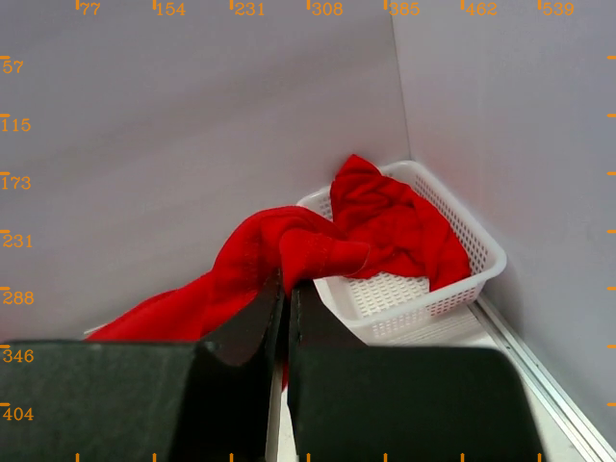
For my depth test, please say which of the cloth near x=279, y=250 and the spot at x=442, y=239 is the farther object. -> spot at x=442, y=239
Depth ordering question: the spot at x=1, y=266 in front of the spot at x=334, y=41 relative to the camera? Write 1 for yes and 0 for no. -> 0
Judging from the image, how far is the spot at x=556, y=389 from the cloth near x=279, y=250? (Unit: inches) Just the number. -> 21.1
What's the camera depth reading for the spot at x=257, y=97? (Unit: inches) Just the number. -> 25.3
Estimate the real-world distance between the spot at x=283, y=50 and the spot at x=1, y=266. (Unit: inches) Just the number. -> 26.1
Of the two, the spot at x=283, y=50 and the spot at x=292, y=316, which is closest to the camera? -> spot at x=292, y=316
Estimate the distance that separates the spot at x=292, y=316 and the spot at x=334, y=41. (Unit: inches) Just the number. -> 24.7
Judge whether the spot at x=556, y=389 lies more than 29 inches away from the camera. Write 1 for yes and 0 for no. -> 0
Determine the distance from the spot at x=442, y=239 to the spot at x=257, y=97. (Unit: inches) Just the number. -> 15.6
